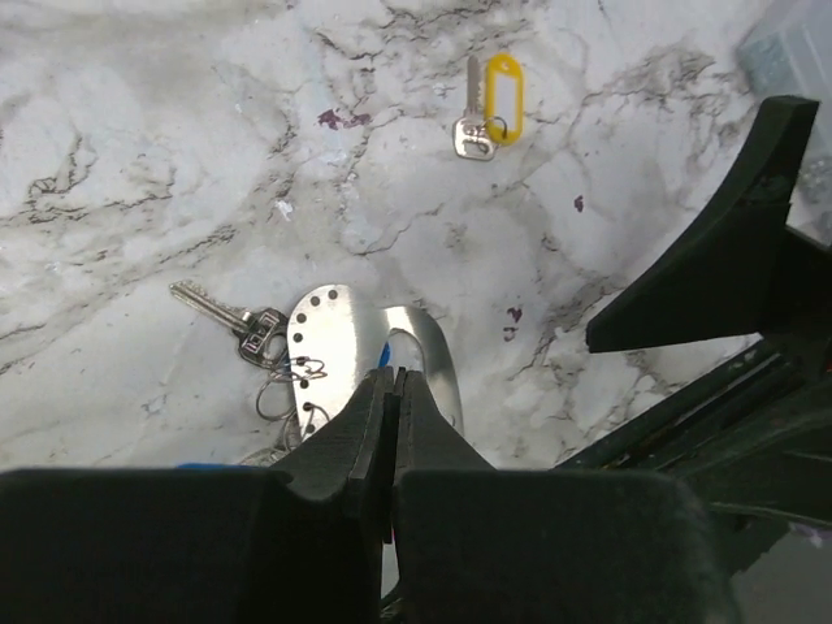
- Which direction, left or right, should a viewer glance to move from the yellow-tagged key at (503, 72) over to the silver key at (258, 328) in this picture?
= left
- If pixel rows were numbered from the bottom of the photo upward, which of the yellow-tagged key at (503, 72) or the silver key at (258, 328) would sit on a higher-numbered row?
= the yellow-tagged key
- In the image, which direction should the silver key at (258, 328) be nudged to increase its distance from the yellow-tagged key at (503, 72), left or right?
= left
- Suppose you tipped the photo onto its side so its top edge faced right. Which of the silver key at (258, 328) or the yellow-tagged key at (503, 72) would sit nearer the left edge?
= the silver key
